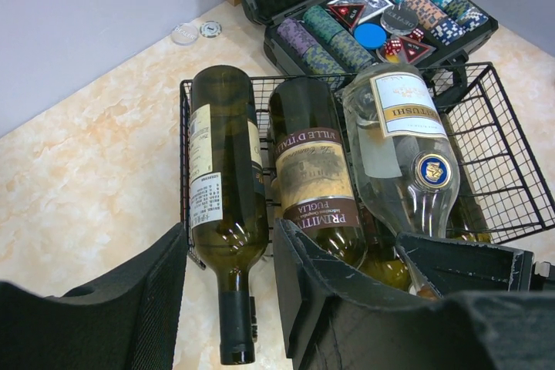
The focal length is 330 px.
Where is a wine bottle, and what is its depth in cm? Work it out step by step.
Pixel: (229, 223)
Edge pixels: (189, 218), (266, 211)
Apparent span = √((266 − 189)² + (218 − 211)²) = 77 px
True span ≈ 7.2 cm
Distance from the camera = focal length × true span ÷ apparent span = 330 × 7.2 ÷ 77 = 30.9 cm
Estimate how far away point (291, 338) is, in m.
0.102
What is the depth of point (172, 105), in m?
0.556
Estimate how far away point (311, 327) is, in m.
0.078
